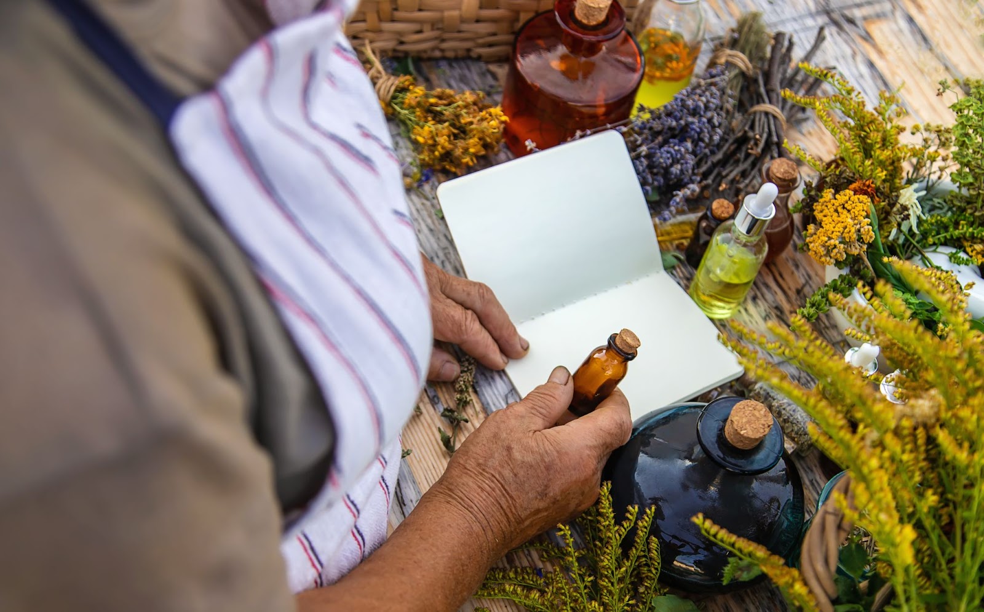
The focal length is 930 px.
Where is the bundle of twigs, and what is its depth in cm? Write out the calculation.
Position in the image: (755, 105)
Endpoints: (731, 200), (777, 32)
Size in the image = √((777 - 731)² + (200 - 32)²) = 174 px
True size ≈ 14.2 cm
Distance = focal length · true size / size in the image = 930 · 14.2 / 174 = 75.9 cm
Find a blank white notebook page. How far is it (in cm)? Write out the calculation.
Position in the image: (583, 267)
Endpoints: (488, 170), (701, 392)
Size in the image = √((701 - 488)² + (392 - 170)²) = 308 px
True size ≈ 23.0 cm
Distance = focal length · true size / size in the image = 930 · 23.0 / 308 = 69.4 cm
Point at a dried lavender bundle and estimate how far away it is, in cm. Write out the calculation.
Position in the image: (678, 141)
Endpoints: (649, 200), (719, 66)
Size in the image = √((719 - 649)² + (200 - 66)²) = 151 px
True size ≈ 11.7 cm
Distance = focal length · true size / size in the image = 930 · 11.7 / 151 = 72.1 cm
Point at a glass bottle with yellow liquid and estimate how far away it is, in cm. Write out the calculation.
Position in the image: (734, 256)
Endpoints: (706, 314), (770, 183)
Size in the image = √((770 - 706)² + (314 - 183)²) = 146 px
True size ≈ 10.4 cm
Distance = focal length · true size / size in the image = 930 · 10.4 / 146 = 66.2 cm
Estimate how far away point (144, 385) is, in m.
0.350
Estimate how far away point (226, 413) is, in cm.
36.6
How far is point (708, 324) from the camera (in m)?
0.692
